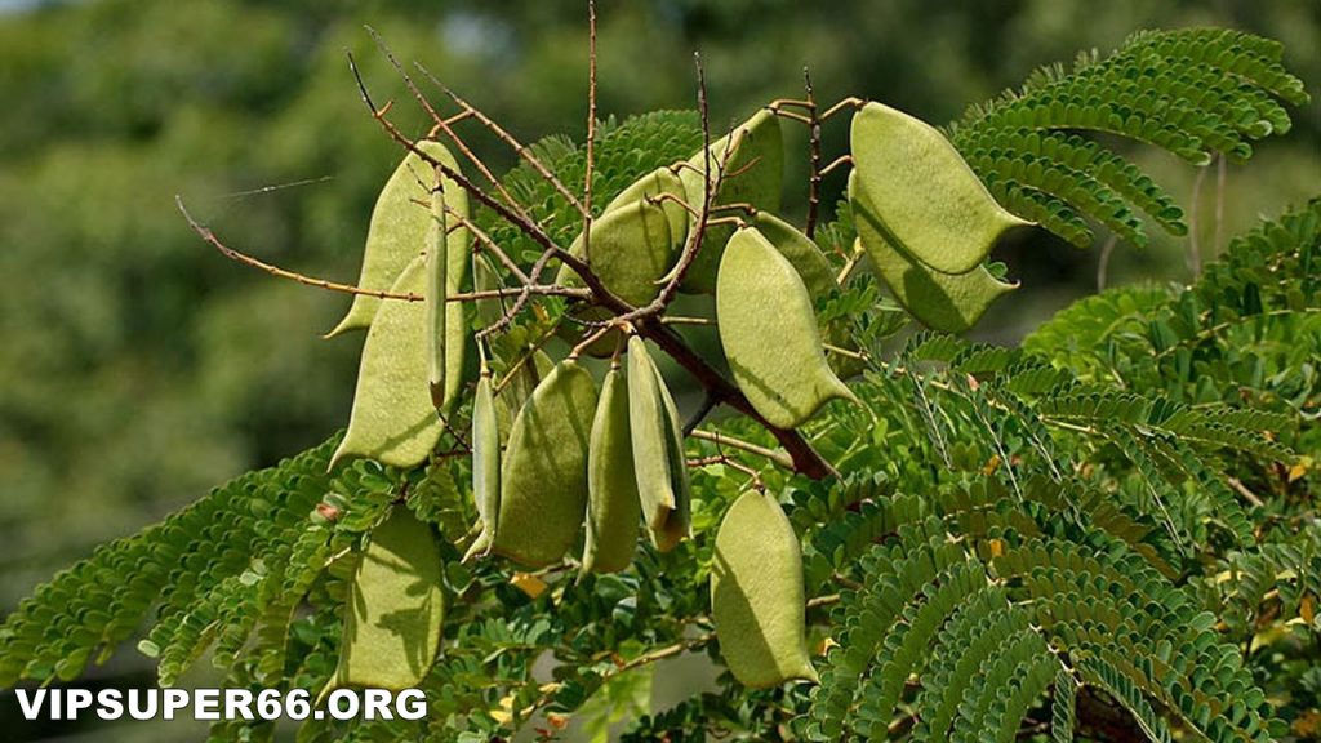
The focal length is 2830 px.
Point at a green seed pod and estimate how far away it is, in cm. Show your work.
Pixel: (436, 299)
Endpoints: (436, 188), (436, 410)
Apparent size = 410 - 188 = 222 px
True size ≈ 6.3 cm
Depth = focal length × true size / apparent size = 2830 × 6.3 / 222 = 80.3 cm
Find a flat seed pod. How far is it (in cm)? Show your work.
Pixel: (655, 449)
Endpoints: (637, 336), (671, 547)
Apparent size = √((671 - 637)² + (547 - 336)²) = 214 px
True size ≈ 6.0 cm
Depth = focal length × true size / apparent size = 2830 × 6.0 / 214 = 79.3 cm
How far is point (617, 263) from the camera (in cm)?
84.7
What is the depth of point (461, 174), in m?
0.850
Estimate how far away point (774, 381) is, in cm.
81.3
